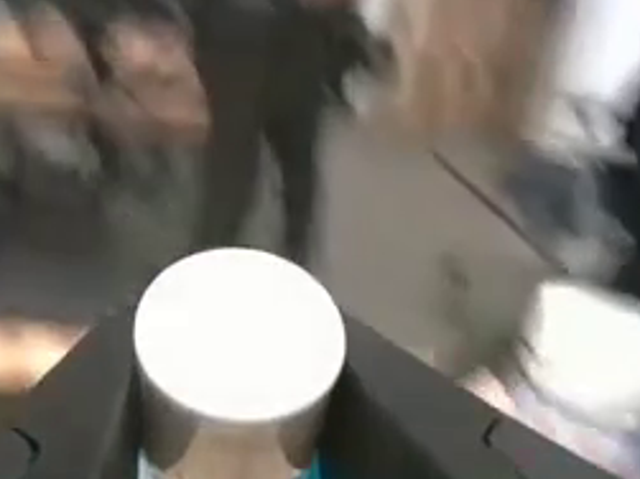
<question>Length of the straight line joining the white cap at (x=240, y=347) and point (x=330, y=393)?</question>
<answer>0.01 metres</answer>
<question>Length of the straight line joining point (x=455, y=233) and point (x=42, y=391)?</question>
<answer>3.89 metres</answer>
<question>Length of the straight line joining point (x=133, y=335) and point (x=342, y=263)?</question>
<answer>3.29 metres</answer>
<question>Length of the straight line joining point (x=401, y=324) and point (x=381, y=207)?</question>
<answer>1.18 metres</answer>
